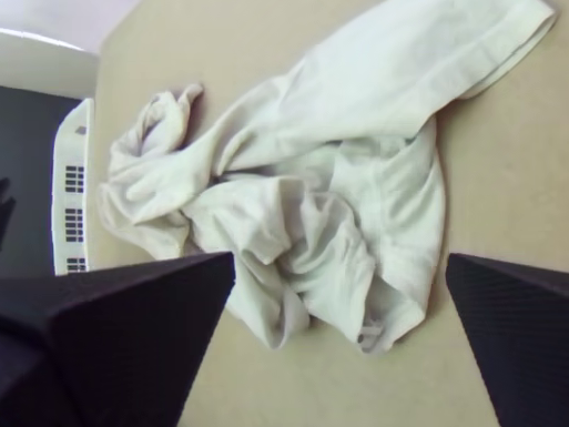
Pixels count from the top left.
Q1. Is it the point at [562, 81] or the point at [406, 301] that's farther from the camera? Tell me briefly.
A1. The point at [406, 301], I'd say.

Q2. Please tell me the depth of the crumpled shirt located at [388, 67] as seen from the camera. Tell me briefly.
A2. Roughly 21.6 cm from the viewpoint.

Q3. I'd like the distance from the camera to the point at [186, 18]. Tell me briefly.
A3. It's 44.8 cm away.

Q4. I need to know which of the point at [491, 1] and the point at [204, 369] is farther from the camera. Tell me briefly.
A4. Probably the point at [204, 369].

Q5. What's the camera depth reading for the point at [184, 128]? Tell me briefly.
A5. Estimated at 40.7 cm.

